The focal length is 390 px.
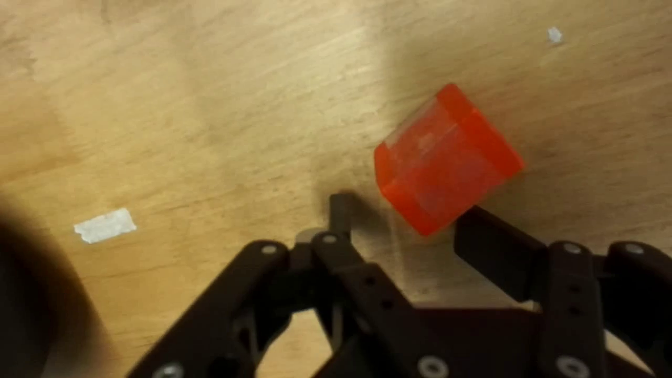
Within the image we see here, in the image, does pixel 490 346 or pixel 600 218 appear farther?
pixel 600 218

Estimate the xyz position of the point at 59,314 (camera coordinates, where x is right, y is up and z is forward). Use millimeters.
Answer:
(-178, -79, 246)

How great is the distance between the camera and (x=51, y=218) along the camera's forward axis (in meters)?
0.215

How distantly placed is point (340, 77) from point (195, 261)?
0.401 feet

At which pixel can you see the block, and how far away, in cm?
(445,163), 10.6 cm

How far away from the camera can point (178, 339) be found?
0.082 metres

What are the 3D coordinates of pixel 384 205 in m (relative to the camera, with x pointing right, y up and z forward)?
(0.020, -0.006, 0.166)

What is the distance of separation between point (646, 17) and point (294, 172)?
134mm

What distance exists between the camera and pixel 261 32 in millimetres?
151

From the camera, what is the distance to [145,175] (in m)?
0.189

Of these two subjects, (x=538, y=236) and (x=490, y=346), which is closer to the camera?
(x=490, y=346)

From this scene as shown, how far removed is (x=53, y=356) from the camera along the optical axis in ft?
0.871

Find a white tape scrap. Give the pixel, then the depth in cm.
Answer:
(105, 226), 20.8 cm

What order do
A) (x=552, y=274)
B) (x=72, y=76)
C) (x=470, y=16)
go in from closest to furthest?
(x=552, y=274), (x=470, y=16), (x=72, y=76)

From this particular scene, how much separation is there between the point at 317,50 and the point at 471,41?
5.6 centimetres

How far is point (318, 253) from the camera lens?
4.58 inches

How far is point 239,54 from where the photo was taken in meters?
0.156

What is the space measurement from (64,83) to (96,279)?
0.369 feet

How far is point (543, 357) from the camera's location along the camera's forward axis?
71 millimetres
